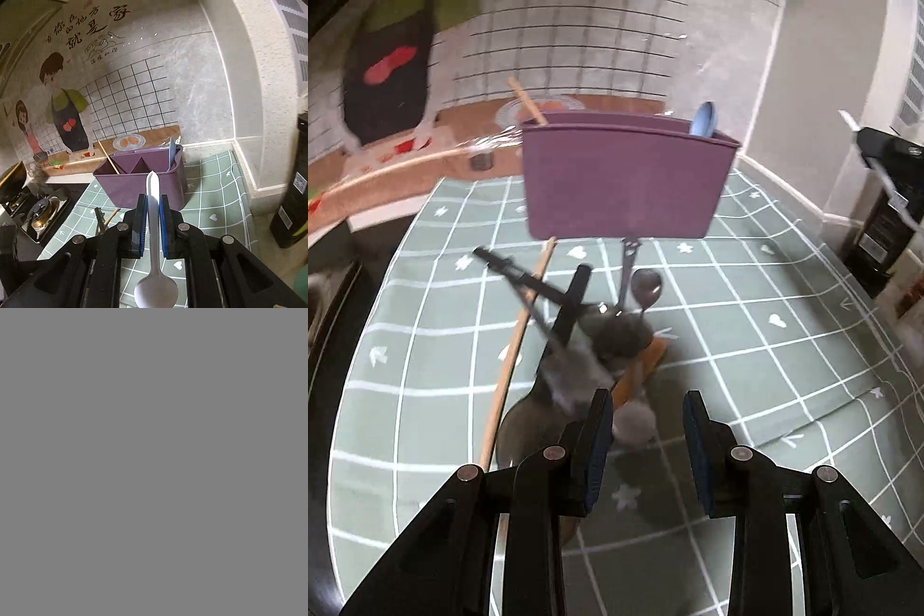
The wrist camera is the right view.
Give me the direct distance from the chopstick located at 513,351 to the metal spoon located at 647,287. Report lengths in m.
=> roughly 0.108 meters
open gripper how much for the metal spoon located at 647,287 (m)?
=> roughly 0.022 meters
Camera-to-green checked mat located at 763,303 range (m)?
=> roughly 0.230 meters
